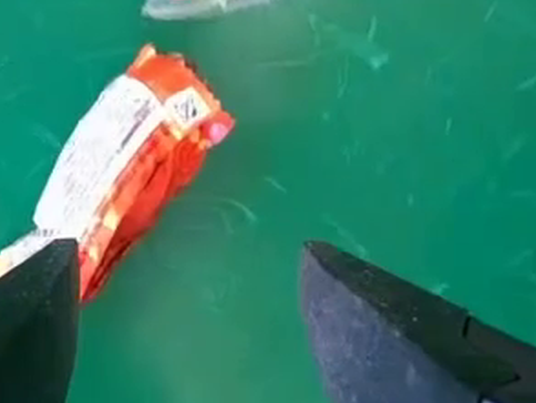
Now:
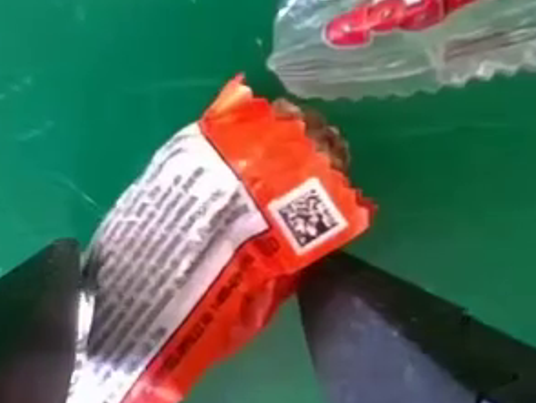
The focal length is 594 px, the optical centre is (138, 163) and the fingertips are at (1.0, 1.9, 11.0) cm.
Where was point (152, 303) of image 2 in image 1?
[99, 170]
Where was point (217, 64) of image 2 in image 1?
[120, 39]
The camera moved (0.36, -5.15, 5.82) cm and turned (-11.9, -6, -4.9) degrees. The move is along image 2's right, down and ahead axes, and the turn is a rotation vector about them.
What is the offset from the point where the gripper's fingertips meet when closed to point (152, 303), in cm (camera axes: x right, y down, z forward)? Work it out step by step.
Match in image 1: (99, 170)
Lens distortion: small
With the camera's turn undone = (99, 170) rotated by (11.9, 6, 4.9) degrees = (166, 44)
Parallax in y = 44 - 303 = -259 px
Pixels from centre = 44 - 163 = -119 px
Depth = (focal length * move down - pixels from centre * move ahead) / parallax = (594 * (-5.15) - (-119) * 5.82) / (-259) = (-3059.1 - (-692.58)) / (-259) = -2366.52 / (-259) = 9.1 cm
Right of the camera = (x - centre x) * depth / focal length = (152 - 138) * 9.1 / 594 = 0.2 cm
Down from the camera = (y - centre y) * depth / focal length = (303 - 163) * 9.1 / 594 = 2.1 cm
Offset = (right, down, depth) - fingertips = (0.2, 2.1, 9.1) - (1.0, 1.9, 11.0) = (-0.8, 0.2, -1.9) cm
If I closed now, would that point be between the fingertips? yes
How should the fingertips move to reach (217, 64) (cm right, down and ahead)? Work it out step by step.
Match in image 1: (120, 39)
Lens distortion: small
With the camera's turn undone = (120, 39) rotated by (11.9, 6, 4.9) degrees = (200, -97)
Parallax in y = -97 - 64 = -161 px
Pixels from centre = -97 - 163 = -260 px
Depth = (focal length * move down - pixels from centre * move ahead) / parallax = (594 * (-5.15) - (-260) * 5.82) / (-161) = (-3059.1 - (-1513.2)) / (-161) = -1545.9 / (-161) = 9.6 cm
Right of the camera = (x - centre x) * depth / focal length = (217 - 138) * 9.6 / 594 = 1.3 cm
Down from the camera = (y - centre y) * depth / focal length = (64 - 163) * 9.6 / 594 = -1.6 cm
Offset = (right, down, depth) - fingertips = (1.3, -1.6, 9.6) - (1.0, 1.9, 11.0) = (0.3, -3.5, -1.4) cm
If I closed now, would that point be between the fingertips? no
